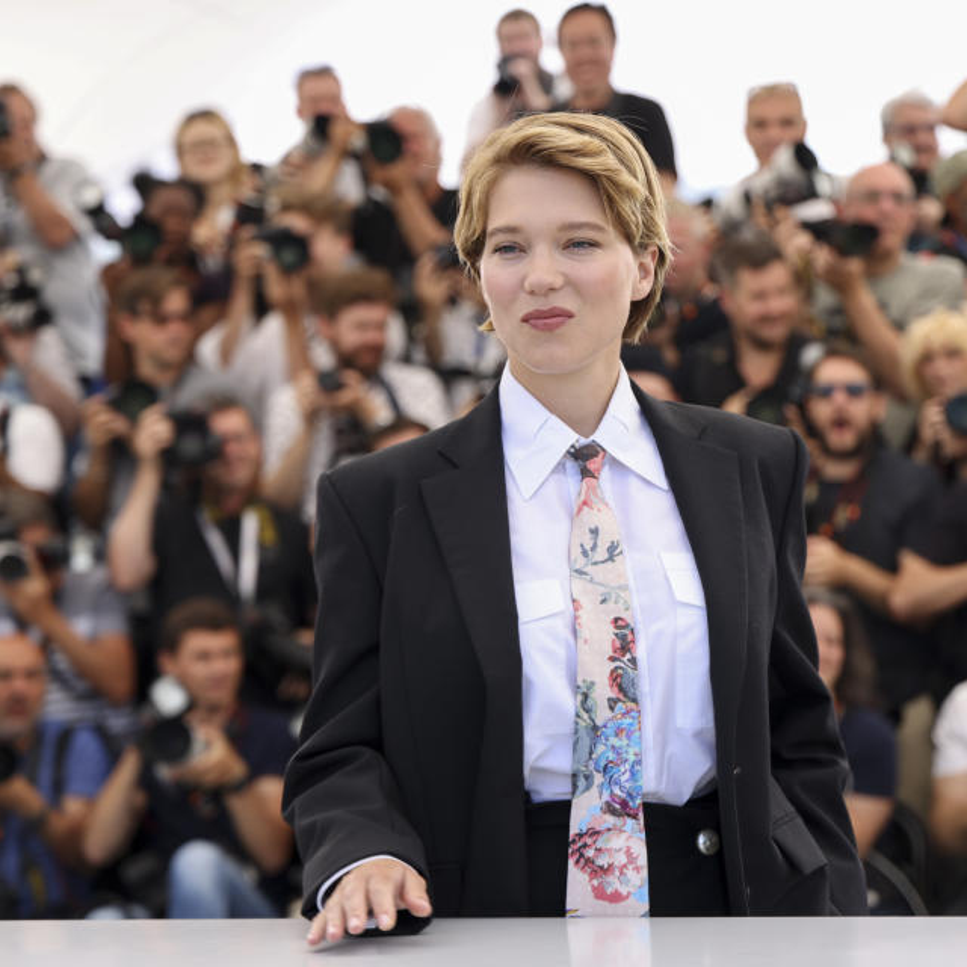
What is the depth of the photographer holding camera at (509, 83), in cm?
421.1
